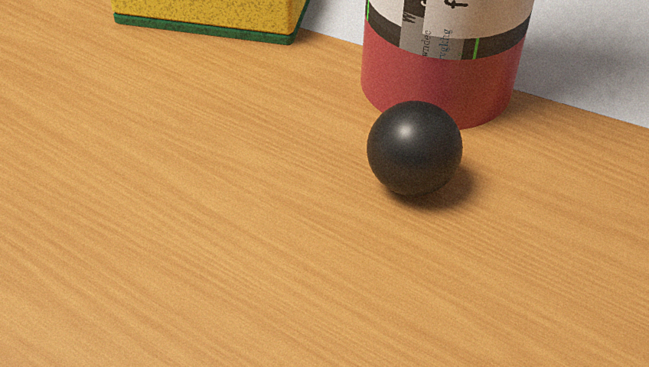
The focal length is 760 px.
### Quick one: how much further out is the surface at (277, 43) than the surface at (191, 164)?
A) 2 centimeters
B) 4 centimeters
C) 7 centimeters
C

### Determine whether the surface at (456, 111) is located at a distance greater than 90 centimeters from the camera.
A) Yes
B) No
B

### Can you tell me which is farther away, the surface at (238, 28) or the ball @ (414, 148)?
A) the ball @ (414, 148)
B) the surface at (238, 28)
B

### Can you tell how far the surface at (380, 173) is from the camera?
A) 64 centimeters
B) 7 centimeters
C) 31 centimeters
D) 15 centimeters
C

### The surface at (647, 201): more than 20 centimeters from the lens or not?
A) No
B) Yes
B

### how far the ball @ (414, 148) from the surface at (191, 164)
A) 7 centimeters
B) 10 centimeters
B

